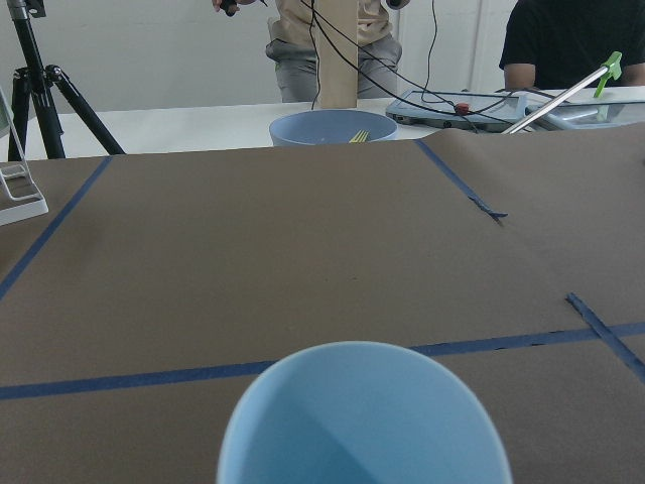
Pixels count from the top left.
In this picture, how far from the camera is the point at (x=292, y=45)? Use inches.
The estimated depth of the point at (x=292, y=45) from the camera is 56.4 inches.

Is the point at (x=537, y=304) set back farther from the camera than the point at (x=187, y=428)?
Yes.

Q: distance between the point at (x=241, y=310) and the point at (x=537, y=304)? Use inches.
As the crow flies, the point at (x=241, y=310) to the point at (x=537, y=304) is 7.9 inches.

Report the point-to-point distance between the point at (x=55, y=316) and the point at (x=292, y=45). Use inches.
The actual distance between the point at (x=55, y=316) and the point at (x=292, y=45) is close to 51.1 inches.

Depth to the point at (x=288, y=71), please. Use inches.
The image puts the point at (x=288, y=71) at a depth of 57.3 inches.

